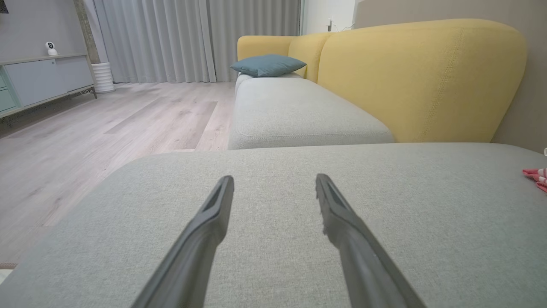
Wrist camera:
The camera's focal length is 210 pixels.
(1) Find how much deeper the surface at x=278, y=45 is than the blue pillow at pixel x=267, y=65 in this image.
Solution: 0.98 metres.
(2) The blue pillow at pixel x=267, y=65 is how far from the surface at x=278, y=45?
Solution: 1.22 metres.
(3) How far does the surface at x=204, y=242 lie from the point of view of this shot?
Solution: 0.07 metres.
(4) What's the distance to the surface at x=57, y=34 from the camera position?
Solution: 2.20 metres.
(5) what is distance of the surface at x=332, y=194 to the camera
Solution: 0.09 metres.
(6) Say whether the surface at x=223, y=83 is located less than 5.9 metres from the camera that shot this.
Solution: Yes.
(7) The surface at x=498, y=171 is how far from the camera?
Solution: 0.38 metres.
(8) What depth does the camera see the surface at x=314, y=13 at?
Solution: 2.54 metres.
